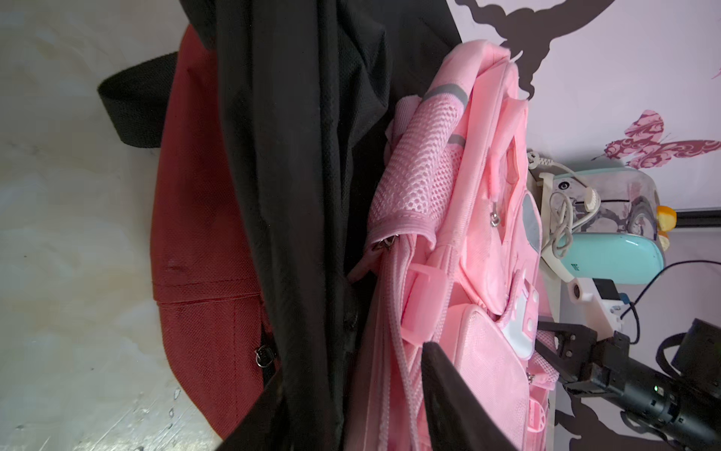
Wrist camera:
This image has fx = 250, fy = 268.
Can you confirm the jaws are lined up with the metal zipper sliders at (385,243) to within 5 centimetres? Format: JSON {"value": true}
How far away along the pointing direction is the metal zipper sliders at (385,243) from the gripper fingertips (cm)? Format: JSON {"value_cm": 3.7}
